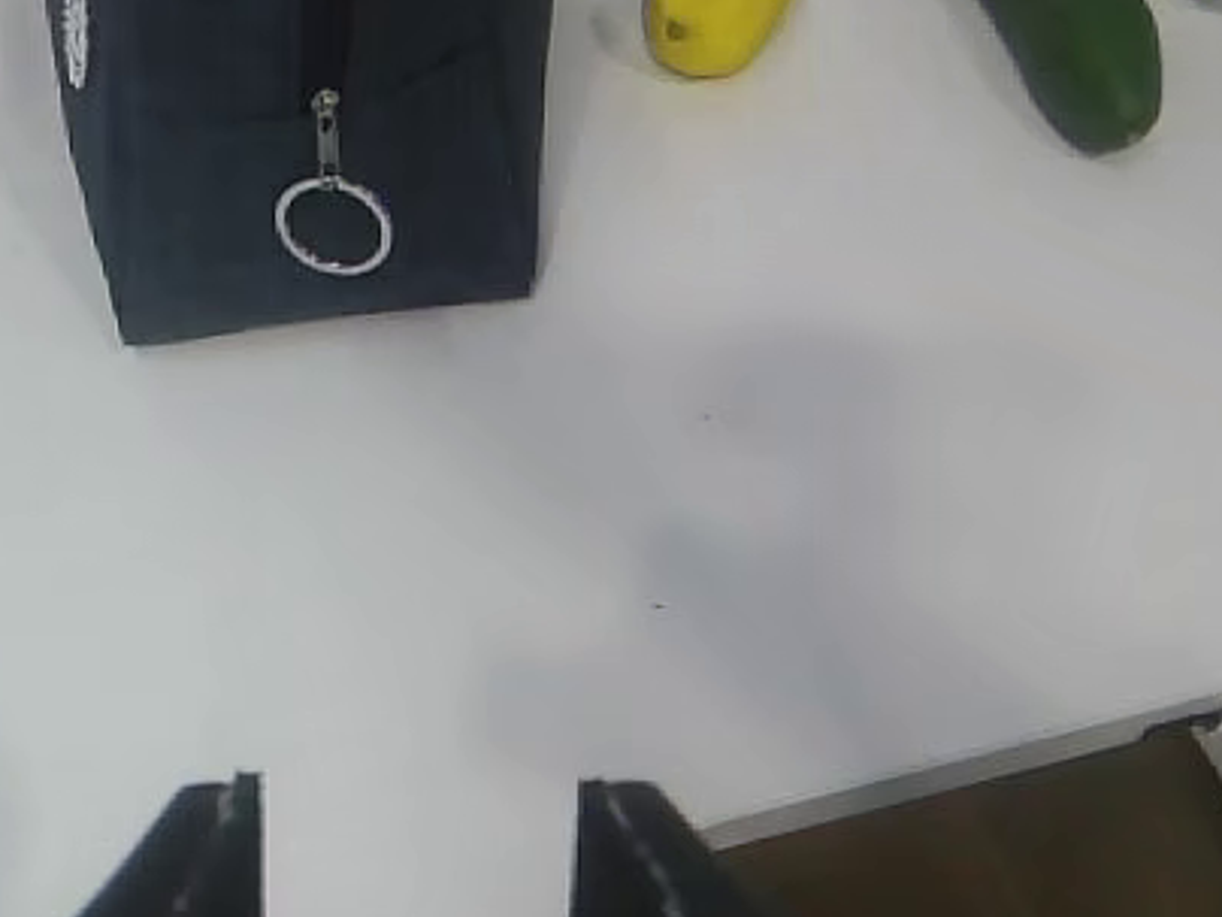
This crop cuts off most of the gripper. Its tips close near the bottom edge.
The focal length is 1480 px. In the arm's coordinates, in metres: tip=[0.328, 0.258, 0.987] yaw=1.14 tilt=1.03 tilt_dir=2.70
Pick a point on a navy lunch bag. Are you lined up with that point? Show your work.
Navy lunch bag: at (300, 1)
Spot straight below the gripper: below the image
Gap right in the image ≈ -0.023 m
Gap up in the image ≈ 0.245 m
Image right, in the arm's axes = (cos(yaw), sin(yaw)) = (cos(1.14), sin(1.14)) = (0.418, 0.909)
Image up, in the arm's axes = (-sin(yaw), cos(yaw)) = (-0.909, 0.418)
Move = gap right * image right + gap up * image up = -0.023 * (0.418, 0.909) + 0.245 * (-0.909, 0.418) = (-0.232, 0.082) m
Goal = tip + move = (0.328, 0.258) + (-0.232, 0.082) = (0.096, 0.340) m
Distance to move = sqrt((-0.232)^2 + 0.082^2) = 0.246 m
Lined up (within 0.02 m)? 0.246 >= 0.02, so no
